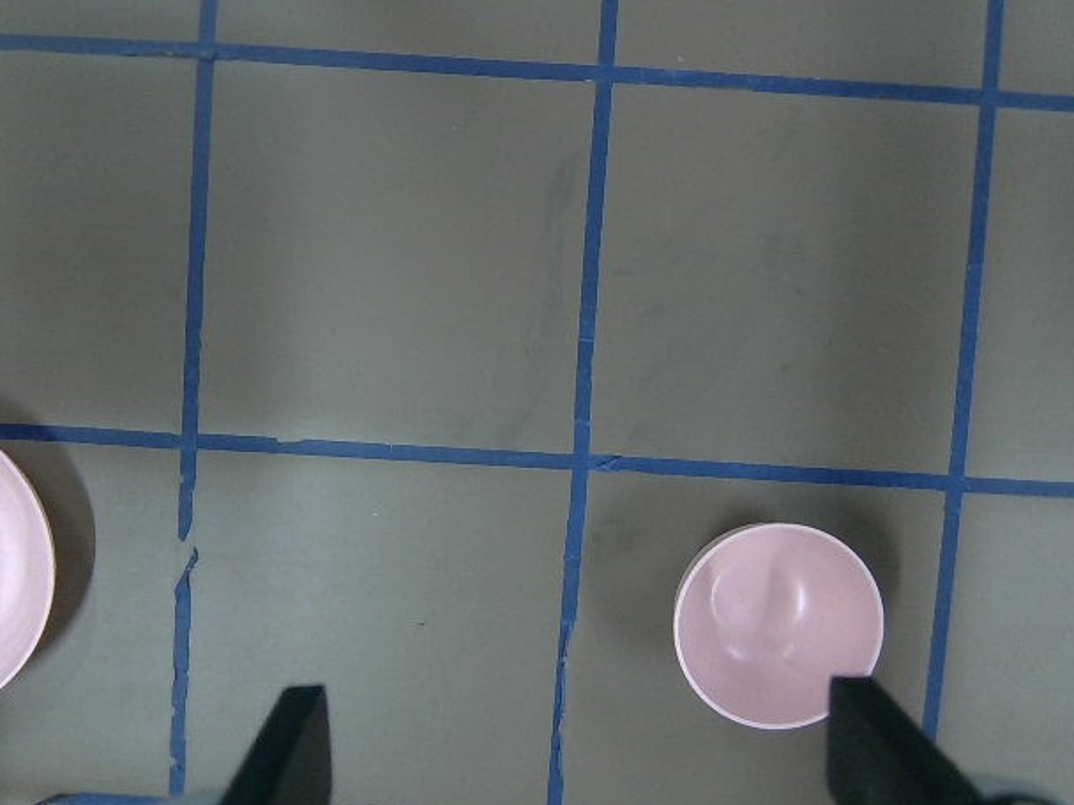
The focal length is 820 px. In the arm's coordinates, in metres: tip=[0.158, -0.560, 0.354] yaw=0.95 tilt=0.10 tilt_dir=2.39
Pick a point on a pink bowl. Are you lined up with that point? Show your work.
Pink bowl: at (778, 606)
Spot straight below the gripper: (530, 495)
Offset right in the picture ≈ 0.154 m
Offset up in the picture ≈ -0.074 m
Picture right, in the arm's axes = (cos(yaw), sin(yaw)) = (cos(0.95), sin(0.95)) = (0.582, 0.813)
Picture up, in the arm's axes = (-sin(yaw), cos(yaw)) = (-0.813, 0.582)
Move = offset right * picture right + offset up * picture up = 0.154 * (0.582, 0.813) + (-0.074) * (-0.813, 0.582) = (0.150, 0.082) m
Target = tip + move = (0.158, -0.560) + (0.150, 0.082) = (0.308, -0.478) m
Length of the move = sqrt(0.150^2 + 0.082^2) = 0.171 m
Lined up (within 0.02 m)? 0.171 >= 0.02, so no
